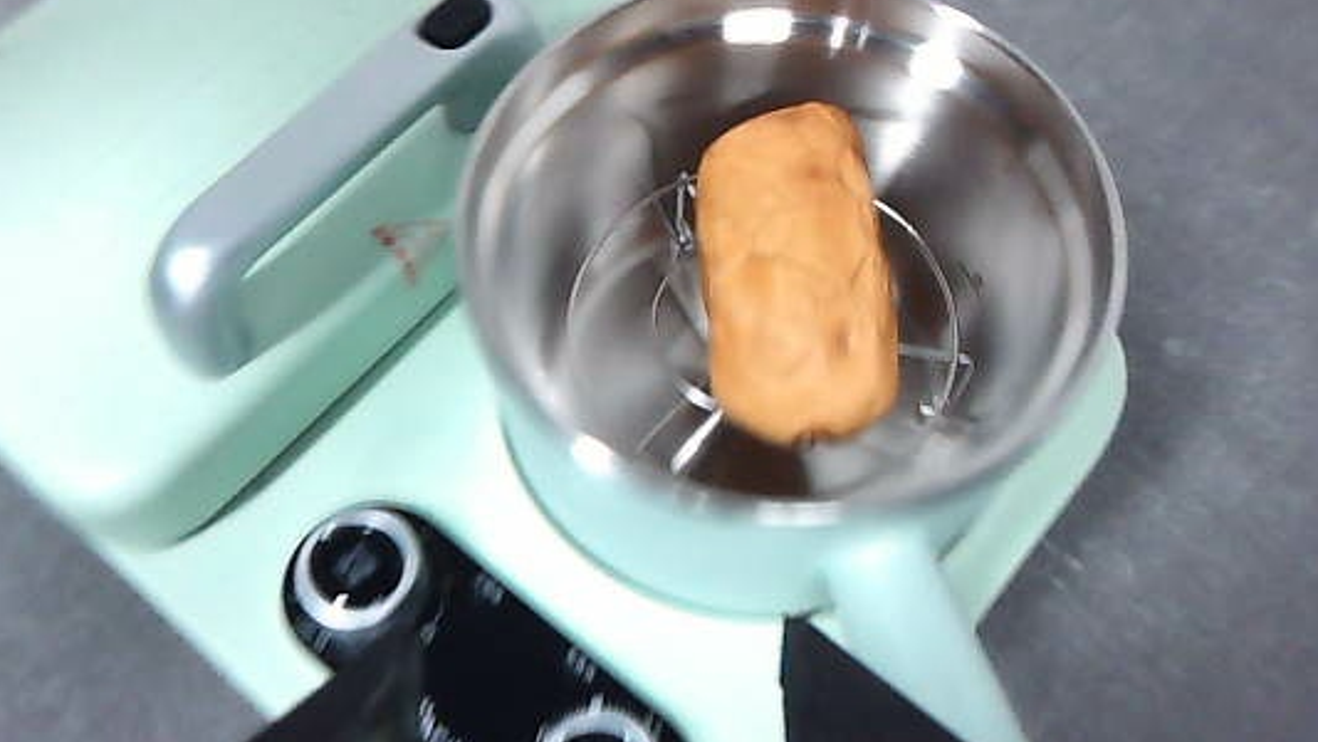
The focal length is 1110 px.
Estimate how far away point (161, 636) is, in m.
0.364
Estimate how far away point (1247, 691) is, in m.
0.343
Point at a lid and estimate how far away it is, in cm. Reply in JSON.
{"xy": [11, 204], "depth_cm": 33.4}
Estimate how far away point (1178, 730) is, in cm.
33.9
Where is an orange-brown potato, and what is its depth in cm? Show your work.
Position in the image: (797, 270)
Opposite edges: (705, 281), (889, 265)
Apparent span = sqrt((889 - 705)^2 + (281 - 265)^2) = 185 px
True span ≈ 4.4 cm
Distance = focal length * true span / apparent span = 1110 * 4.4 / 185 = 26.4 cm
